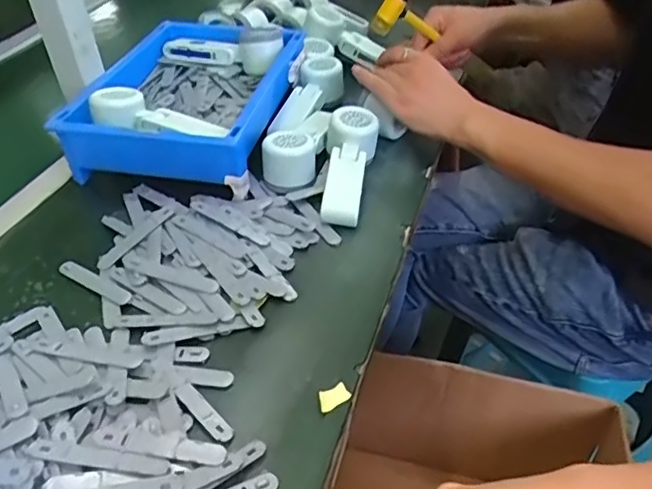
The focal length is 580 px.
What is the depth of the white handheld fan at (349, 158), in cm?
65.0
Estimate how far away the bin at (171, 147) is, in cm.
72.3
